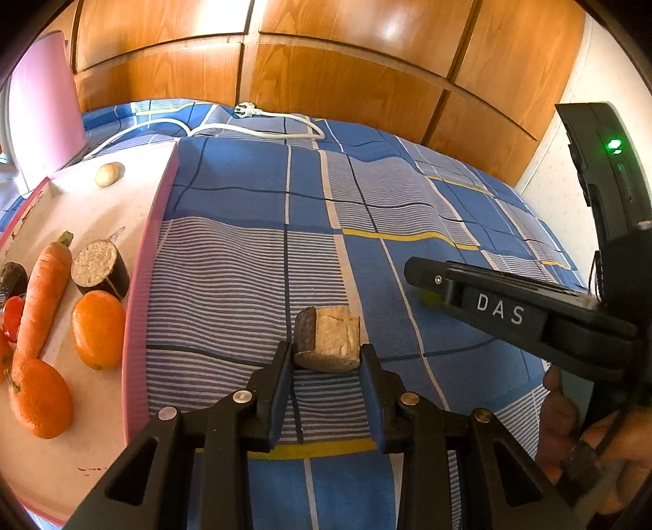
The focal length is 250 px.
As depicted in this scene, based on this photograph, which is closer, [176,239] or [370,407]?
[370,407]

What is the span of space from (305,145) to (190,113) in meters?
0.226

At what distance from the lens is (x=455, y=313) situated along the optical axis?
83 mm

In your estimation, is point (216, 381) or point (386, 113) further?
point (386, 113)

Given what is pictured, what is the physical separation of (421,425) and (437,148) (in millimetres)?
578

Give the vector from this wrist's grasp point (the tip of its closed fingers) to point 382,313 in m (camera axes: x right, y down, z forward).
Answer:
(0.038, -0.016, 0.025)

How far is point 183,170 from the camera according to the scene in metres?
0.211

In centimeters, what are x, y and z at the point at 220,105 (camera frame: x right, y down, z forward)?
(-17.8, -30.6, 32.3)

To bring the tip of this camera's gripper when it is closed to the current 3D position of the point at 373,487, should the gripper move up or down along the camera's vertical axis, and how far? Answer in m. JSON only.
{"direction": "down", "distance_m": 0.060}

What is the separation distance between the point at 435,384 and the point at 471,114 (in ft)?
1.883

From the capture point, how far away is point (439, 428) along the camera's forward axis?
0.200ft

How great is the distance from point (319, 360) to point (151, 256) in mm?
119

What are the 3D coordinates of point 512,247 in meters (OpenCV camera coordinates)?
(0.260, -0.050, 0.271)

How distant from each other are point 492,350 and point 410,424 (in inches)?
5.00

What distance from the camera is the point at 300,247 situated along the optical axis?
179 millimetres

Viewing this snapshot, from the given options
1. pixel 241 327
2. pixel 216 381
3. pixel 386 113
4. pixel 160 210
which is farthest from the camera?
pixel 386 113

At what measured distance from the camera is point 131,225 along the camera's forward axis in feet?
0.489

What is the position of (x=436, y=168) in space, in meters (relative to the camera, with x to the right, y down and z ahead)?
(0.191, -0.196, 0.363)

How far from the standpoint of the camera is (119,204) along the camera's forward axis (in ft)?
0.526

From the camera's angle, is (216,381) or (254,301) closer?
(216,381)

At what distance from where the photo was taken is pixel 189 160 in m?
0.217

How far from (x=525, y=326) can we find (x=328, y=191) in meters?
0.213

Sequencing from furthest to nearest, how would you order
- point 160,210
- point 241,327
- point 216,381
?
point 160,210
point 241,327
point 216,381

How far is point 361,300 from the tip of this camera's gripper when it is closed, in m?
0.044

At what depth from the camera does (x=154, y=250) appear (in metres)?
0.136

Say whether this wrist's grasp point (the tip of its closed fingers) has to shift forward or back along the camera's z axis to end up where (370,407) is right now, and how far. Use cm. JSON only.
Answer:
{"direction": "back", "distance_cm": 4.7}

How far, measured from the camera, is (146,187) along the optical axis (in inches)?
7.08
